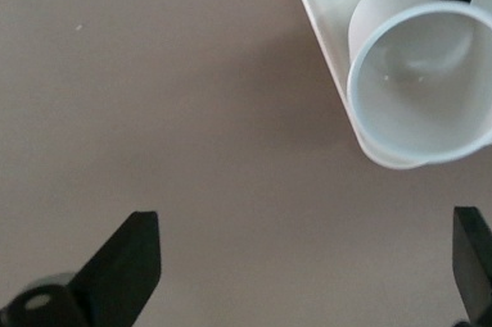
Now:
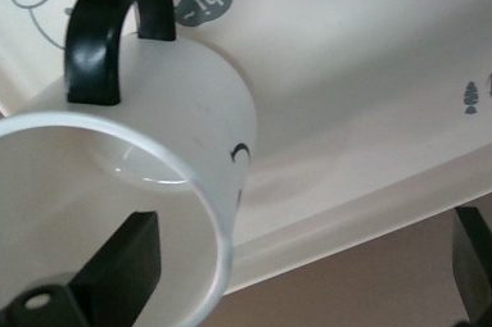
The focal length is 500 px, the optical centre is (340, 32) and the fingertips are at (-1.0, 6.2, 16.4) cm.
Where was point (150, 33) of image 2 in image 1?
out of view
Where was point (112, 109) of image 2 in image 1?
[467, 3]
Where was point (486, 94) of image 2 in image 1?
out of view
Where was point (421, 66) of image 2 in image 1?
out of view
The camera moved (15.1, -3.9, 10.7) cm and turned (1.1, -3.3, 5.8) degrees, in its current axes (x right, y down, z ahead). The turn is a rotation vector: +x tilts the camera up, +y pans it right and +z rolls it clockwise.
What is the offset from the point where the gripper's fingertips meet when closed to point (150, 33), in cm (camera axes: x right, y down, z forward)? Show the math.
Match in image 1: out of view, so can't triangulate
Depth by eye ~ 20.5 cm
Right of the camera = (x - centre x) * depth / focal length = (150 - 340) * 20.5 / 500 = -7.8 cm
Down from the camera = (y - centre y) * depth / focal length = (33 - 32) * 20.5 / 500 = 0.0 cm
Offset = (right, down, depth) - fingertips = (-7.8, 0.0, 20.5) - (-1.0, 6.2, 16.4) = (-6.8, -6.2, 4.1) cm
Is that point where the fingertips would close? no
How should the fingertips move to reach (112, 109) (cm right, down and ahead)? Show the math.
Match in image 1: (467, 3)
Lens distortion: small
With the camera's turn undone = (467, 3) rotated by (-1.1, 3.3, -5.8) degrees = (495, -2)
Shift in x = 495 - 112 = 383 px
Pixels from centre = 495 - 340 = 155 px
Depth = (focal length * move right - pixels from centre * move ahead) / shift = (500 * 15.1 - 155 * 10.7) / 383 = (7550 - 1658.5) / 383 = 5891.5 / 383 = 15.4 cm
Right of the camera = (x - centre x) * depth / focal length = (112 - 340) * 15.4 / 500 = -7.0 cm
Down from the camera = (y - centre y) * depth / focal length = (109 - 32) * 15.4 / 500 = 2.4 cm
Offset = (right, down, depth) - fingertips = (-7.0, 2.4, 15.4) - (-1.0, 6.2, 16.4) = (-6.0, -3.8, -1.0) cm
Is that point where the fingertips would close? no
